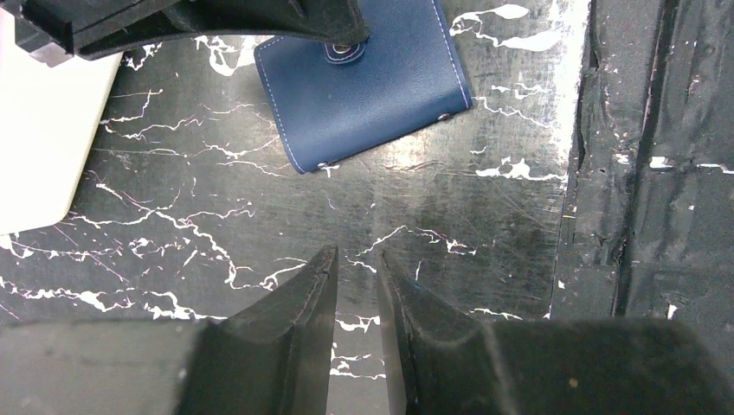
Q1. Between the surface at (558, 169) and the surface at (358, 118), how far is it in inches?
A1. 4.2 inches

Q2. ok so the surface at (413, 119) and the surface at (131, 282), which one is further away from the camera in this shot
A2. the surface at (131, 282)

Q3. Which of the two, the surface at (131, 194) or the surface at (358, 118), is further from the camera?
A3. the surface at (131, 194)

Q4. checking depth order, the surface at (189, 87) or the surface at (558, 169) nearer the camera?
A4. the surface at (558, 169)

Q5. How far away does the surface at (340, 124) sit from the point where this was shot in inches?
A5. 8.2 inches

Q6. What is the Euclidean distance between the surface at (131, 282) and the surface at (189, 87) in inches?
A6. 6.4 inches

